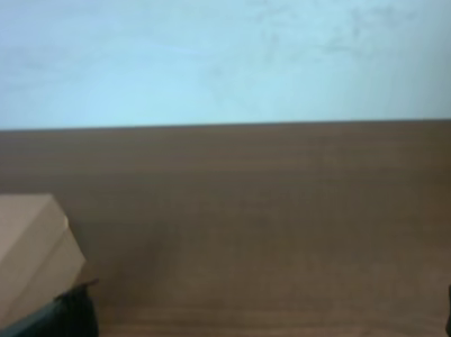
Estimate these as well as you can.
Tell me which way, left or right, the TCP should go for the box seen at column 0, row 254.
The box lies to the gripper's left.
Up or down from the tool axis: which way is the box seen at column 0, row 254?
To aim directly at the box seen at column 0, row 254, the end effector must shift, in its own frame, down.
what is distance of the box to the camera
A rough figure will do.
The distance between the lens and the box is 29 cm.
